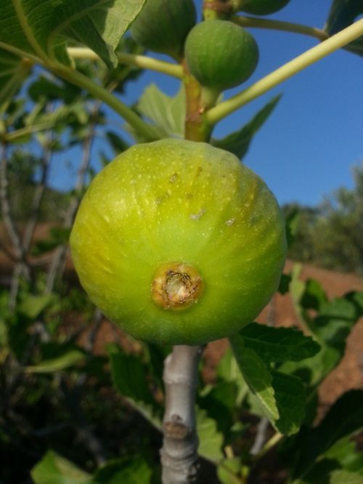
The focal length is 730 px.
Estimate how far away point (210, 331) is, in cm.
19.8
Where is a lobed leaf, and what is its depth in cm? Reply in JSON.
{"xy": [278, 343], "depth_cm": 24.1}
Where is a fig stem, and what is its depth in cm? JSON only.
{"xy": [131, 60], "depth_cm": 25.4}
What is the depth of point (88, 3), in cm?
21.1
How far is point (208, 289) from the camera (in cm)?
19.6
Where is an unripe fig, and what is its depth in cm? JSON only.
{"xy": [178, 243], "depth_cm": 19.3}
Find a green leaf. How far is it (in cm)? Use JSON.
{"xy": [271, 381], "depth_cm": 22.1}
